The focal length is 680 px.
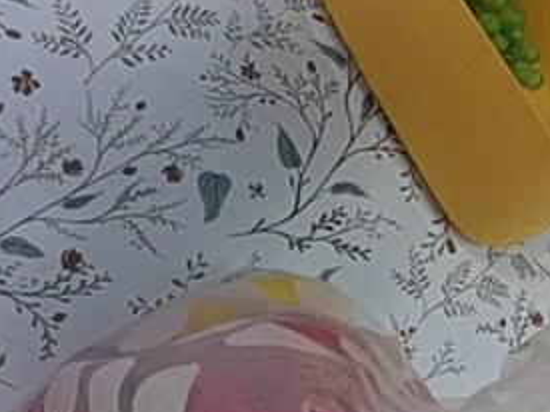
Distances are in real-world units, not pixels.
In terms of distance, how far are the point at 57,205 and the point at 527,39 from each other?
0.409 metres

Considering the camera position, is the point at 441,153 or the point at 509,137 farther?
the point at 441,153

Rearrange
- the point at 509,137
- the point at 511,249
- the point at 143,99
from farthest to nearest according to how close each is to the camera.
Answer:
the point at 511,249 → the point at 143,99 → the point at 509,137

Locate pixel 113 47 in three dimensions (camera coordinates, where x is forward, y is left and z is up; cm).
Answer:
(40.1, 9.9, 9.6)

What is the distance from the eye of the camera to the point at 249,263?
36.9 centimetres

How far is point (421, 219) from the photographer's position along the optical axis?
431mm

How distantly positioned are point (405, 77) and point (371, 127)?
0.045 meters

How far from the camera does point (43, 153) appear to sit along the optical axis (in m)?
0.352

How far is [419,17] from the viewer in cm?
39.2

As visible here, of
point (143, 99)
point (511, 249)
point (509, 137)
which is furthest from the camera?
point (511, 249)

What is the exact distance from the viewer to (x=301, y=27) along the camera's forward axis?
0.471 m

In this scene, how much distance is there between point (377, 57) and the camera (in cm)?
44.0

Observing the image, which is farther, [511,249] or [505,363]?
[511,249]

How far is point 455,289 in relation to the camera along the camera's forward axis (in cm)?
41.6

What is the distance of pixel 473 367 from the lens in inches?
15.47

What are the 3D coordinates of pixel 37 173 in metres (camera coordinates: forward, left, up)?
(0.345, 0.125, 0.018)

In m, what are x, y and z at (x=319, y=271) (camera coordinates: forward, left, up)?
(0.383, -0.025, -0.037)

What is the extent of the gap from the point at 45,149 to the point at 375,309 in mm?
205

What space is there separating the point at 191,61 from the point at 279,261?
0.139 meters

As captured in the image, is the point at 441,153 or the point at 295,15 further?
the point at 295,15

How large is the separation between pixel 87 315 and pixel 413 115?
0.770 feet

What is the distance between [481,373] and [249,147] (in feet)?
0.644

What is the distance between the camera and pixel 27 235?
328 mm
